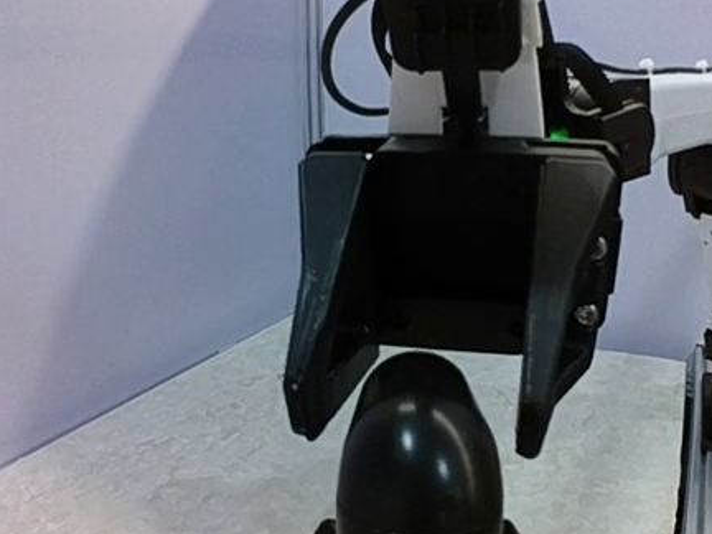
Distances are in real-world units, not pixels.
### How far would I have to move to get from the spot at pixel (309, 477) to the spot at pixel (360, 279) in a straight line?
18.9 inches

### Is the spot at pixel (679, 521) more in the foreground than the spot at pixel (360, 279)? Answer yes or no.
no

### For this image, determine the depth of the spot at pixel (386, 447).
About 3.0 inches.

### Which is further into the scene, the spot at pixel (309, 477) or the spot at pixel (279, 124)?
The spot at pixel (279, 124) sits farther back.

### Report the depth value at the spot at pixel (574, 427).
24.9 inches or so.

